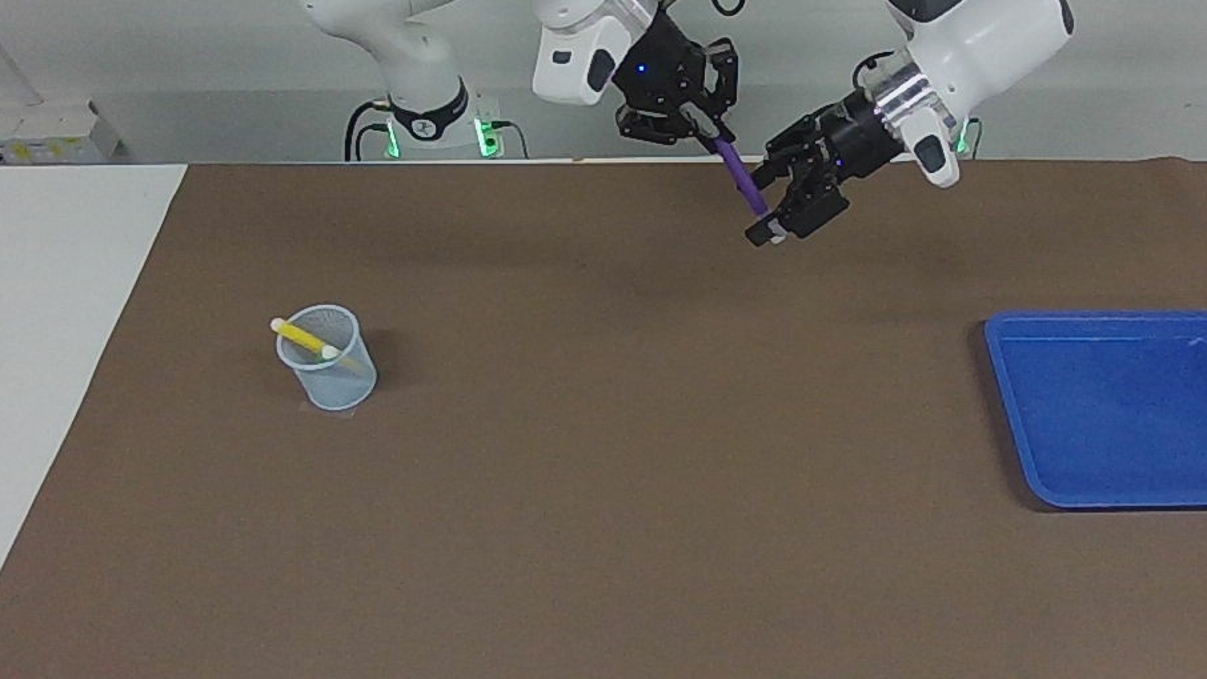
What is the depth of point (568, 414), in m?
0.992
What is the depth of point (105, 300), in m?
1.074
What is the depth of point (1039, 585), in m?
0.879
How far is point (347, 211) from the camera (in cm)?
117.1
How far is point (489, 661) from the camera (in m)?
0.828
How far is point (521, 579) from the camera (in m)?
0.875
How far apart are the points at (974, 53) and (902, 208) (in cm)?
50.9
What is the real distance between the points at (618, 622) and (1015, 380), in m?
0.559
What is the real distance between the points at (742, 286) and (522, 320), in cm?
29.7
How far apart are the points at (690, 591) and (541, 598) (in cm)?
15.8
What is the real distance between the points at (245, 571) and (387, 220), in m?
0.507
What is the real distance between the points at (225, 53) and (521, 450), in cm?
136.0
